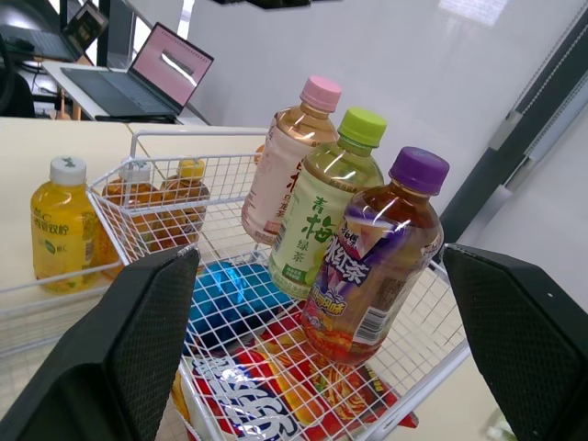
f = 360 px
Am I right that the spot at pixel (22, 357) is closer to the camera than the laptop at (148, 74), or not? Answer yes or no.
yes
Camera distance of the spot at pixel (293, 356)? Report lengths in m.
The camera sees the spot at pixel (293, 356) at a depth of 0.324 m.
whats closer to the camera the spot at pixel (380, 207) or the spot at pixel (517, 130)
Of the spot at pixel (517, 130) and the spot at pixel (380, 207), the one nearer the lens is the spot at pixel (380, 207).
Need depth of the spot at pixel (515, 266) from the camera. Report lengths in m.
Along the camera's viewing axis, the spot at pixel (515, 266) is 0.077 m out.
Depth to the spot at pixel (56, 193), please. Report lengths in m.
The photo places the spot at pixel (56, 193) at a depth of 0.331 m.
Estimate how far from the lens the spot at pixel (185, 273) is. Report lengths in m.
In this image, the depth of the spot at pixel (185, 273) is roughly 0.090 m.
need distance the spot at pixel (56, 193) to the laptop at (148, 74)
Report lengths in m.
The spot at pixel (56, 193) and the laptop at (148, 74) are 1.049 m apart.
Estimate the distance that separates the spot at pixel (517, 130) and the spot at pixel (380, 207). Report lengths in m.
The vector from the spot at pixel (517, 130) to the spot at pixel (380, 207) has a length of 0.610 m.
